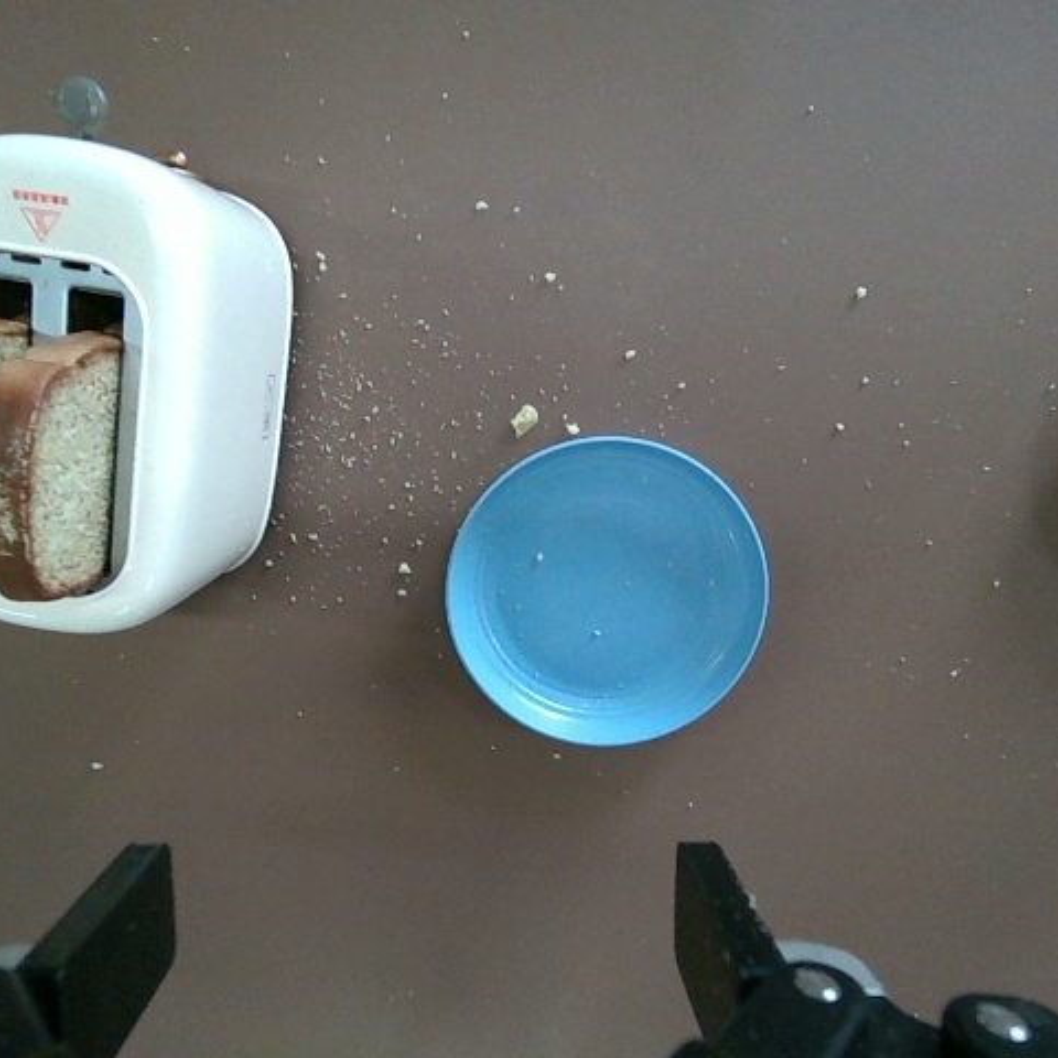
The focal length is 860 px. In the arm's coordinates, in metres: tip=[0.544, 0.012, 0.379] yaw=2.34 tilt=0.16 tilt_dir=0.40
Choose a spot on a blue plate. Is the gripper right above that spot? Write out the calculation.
Blue plate: pixel (609, 567)
Spot straight below the gripper: (498, 499)
Offset right in the image ~ 0.069 m
Offset up in the image ~ -0.048 m
Image right, in the arm's axes = (cos(yaw), sin(yaw)) = (cos(2.34), sin(2.34)) = (-0.696, 0.718)
Image up, in the arm's axes = (-sin(yaw), cos(yaw)) = (-0.718, -0.696)
Move = offset right * image right + offset up * image up = 0.069 * (-0.696, 0.718) + (-0.048) * (-0.718, -0.696) = (-0.014, 0.083) m
Target = tip + move = (0.544, 0.012) + (-0.014, 0.083) = (0.530, 0.095) m
Distance to move = sqrt((-0.014)**2 + 0.083**2) = 0.084 m
Lined up (within 0.02 m)? 0.084 >= 0.02, so no
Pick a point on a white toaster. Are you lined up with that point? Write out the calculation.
White toaster: pixel (60, 232)
Spot straight below the gripper: (498, 499)
Offset right in the image ~ -0.178 m
Offset up in the image ~ 0.144 m
Image right, in the arm's axes = (cos(yaw), sin(yaw)) = (cos(2.34), sin(2.34)) = (-0.696, 0.718)
Image up, in the arm's axes = (-sin(yaw), cos(yaw)) = (-0.718, -0.696)
Move = offset right * image right + offset up * image up = -0.178 * (-0.696, 0.718) + 0.144 * (-0.718, -0.696) = (0.020, -0.228) m
Target = tip + move = (0.544, 0.012) + (0.020, -0.228) = (0.564, -0.216) m
Distance to move = sqrt(0.020**2 + (-0.228)**2) = 0.229 m
Lined up (within 0.02 m)? 0.229 >= 0.02, so no
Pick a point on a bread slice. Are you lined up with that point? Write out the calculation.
Bread slice: pixel (49, 406)
Spot straight below the gripper: (498, 499)
Offset right in the image ~ -0.162 m
Offset up in the image ~ 0.074 m
Image right, in the arm's axes = (cos(yaw), sin(yaw)) = (cos(2.34), sin(2.34)) = (-0.696, 0.718)
Image up, in the arm's axes = (-sin(yaw), cos(yaw)) = (-0.718, -0.696)
Move = offset right * image right + offset up * image up = -0.162 * (-0.696, 0.718) + 0.074 * (-0.718, -0.696) = (0.060, -0.168) m
Target = tip + move = (0.544, 0.012) + (0.060, -0.168) = (0.604, -0.156) m
Distance to move = sqrt(0.060**2 + (-0.168)**2) = 0.178 m
Lined up (within 0.02 m)? 0.178 >= 0.02, so no
